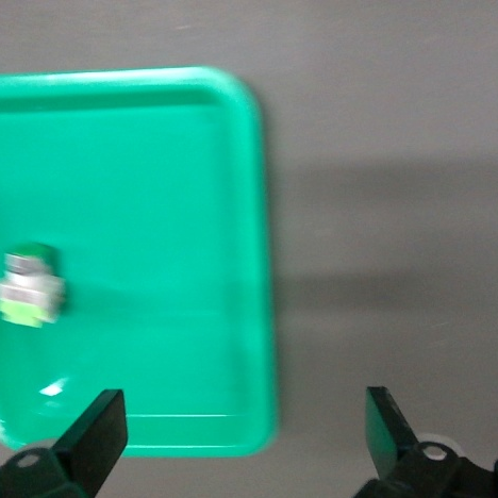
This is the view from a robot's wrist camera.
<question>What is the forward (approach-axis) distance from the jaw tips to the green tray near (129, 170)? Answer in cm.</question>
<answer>~15.9 centimeters</answer>
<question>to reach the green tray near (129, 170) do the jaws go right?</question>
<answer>Nope</answer>
